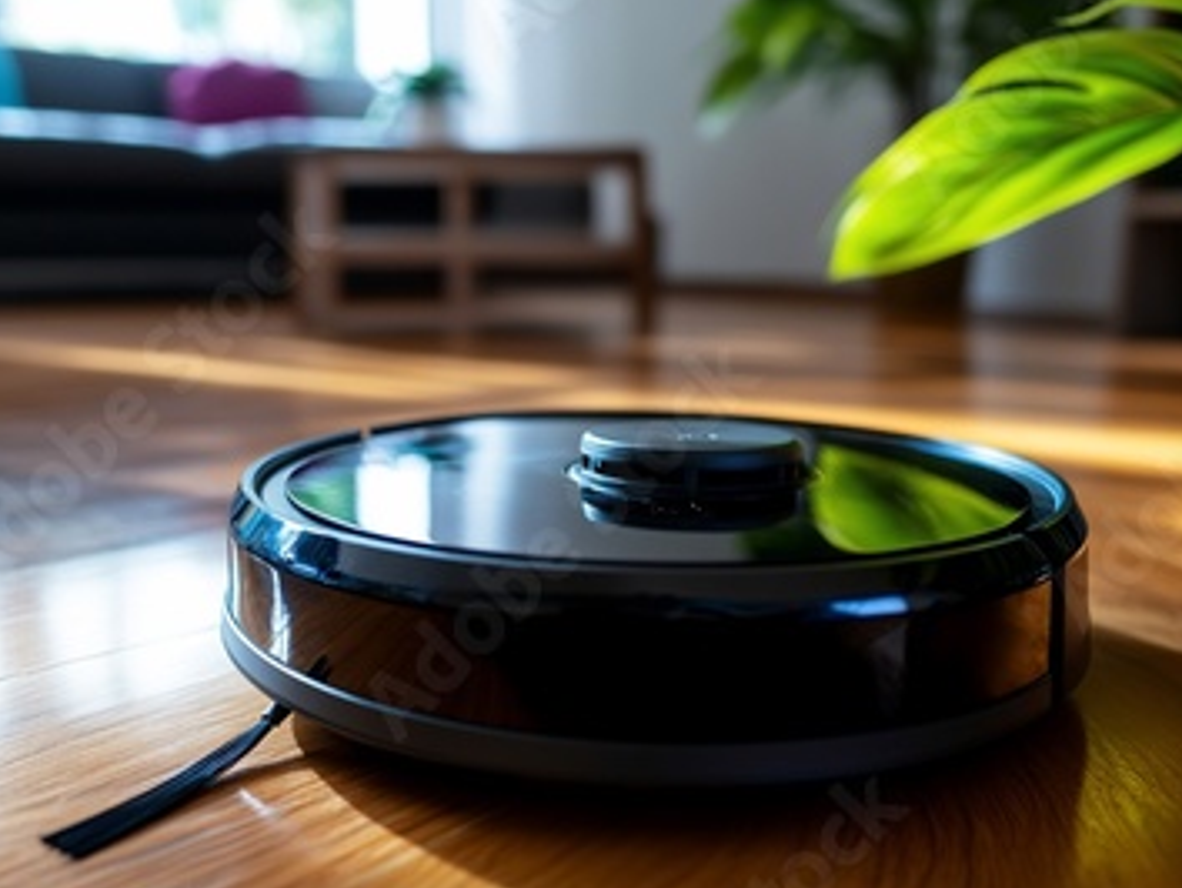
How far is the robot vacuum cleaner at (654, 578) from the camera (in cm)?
30.5
